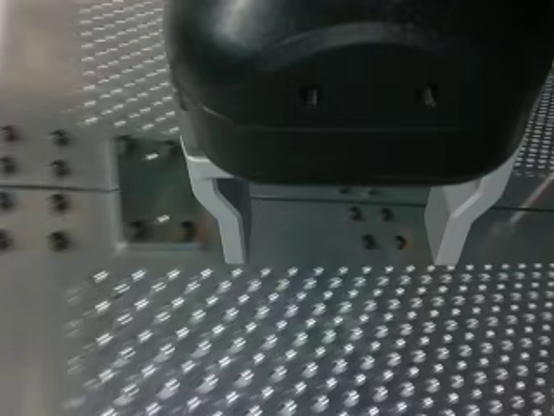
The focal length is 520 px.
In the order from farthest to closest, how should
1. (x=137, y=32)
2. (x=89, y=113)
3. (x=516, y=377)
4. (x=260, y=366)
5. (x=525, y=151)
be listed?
(x=525, y=151) > (x=137, y=32) > (x=89, y=113) > (x=516, y=377) > (x=260, y=366)

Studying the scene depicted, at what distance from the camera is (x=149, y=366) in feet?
0.887

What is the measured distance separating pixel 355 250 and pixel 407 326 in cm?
6.8

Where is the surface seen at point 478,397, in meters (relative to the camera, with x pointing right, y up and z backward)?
(0.127, -0.120, -0.325)

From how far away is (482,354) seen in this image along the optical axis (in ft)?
1.155

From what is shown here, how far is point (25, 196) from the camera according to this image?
1.058 feet

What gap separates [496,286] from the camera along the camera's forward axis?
16.12 inches

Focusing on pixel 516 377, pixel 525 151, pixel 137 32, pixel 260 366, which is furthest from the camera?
pixel 525 151

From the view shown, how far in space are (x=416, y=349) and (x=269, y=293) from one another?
4.05 inches

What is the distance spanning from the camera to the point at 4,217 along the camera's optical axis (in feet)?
1.008

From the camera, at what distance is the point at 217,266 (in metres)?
0.332

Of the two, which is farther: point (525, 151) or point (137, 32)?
point (525, 151)

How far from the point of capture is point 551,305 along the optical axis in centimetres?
41.5

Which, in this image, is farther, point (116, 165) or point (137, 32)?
point (137, 32)

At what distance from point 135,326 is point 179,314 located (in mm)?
25

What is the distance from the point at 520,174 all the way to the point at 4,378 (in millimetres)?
511

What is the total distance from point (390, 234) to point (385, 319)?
0.084m

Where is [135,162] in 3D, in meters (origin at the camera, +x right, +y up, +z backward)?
(-0.097, 0.032, -0.371)

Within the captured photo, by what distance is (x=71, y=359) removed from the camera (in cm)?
26.0

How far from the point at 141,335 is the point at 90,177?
0.400ft

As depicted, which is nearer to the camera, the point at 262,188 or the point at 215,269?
the point at 215,269

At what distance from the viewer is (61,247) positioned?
30.6 centimetres

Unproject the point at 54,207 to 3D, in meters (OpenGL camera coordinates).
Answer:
(-0.133, 0.000, -0.324)
